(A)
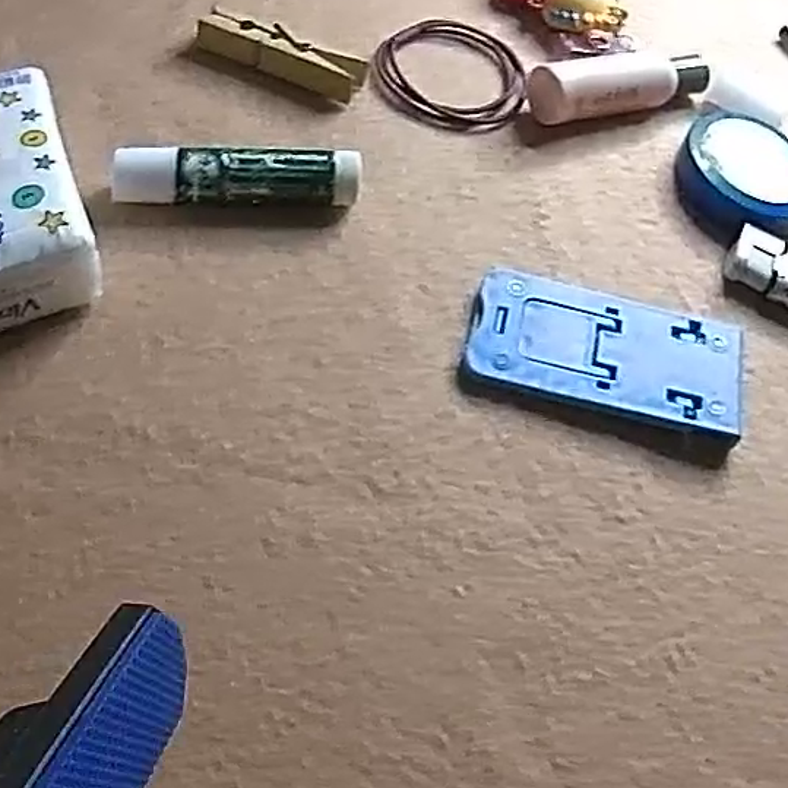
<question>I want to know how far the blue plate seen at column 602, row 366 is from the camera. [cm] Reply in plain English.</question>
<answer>Its depth is about 25.5 cm.</answer>
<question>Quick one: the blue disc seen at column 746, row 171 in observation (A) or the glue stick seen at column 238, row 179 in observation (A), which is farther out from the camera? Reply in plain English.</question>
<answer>The farther one is the blue disc.</answer>
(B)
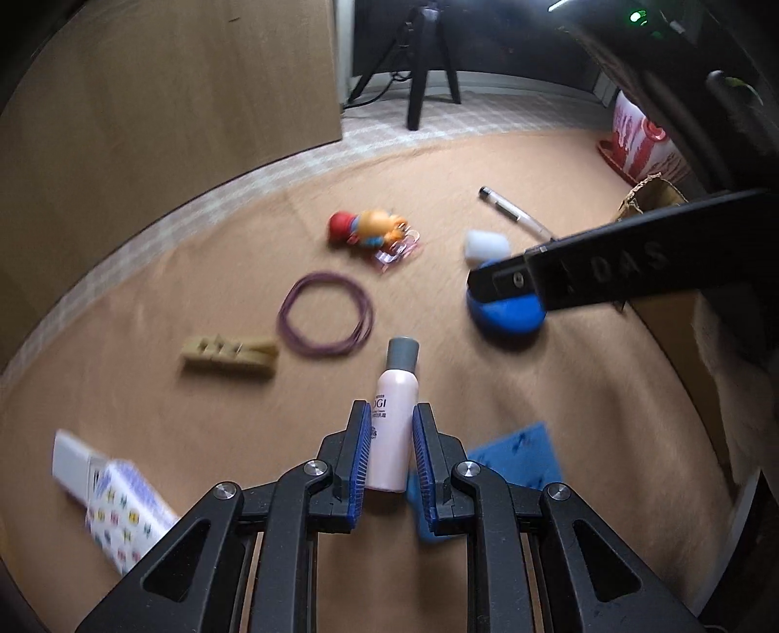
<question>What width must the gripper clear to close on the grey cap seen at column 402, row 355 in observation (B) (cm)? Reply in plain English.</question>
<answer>It's about 1.4 cm across.</answer>
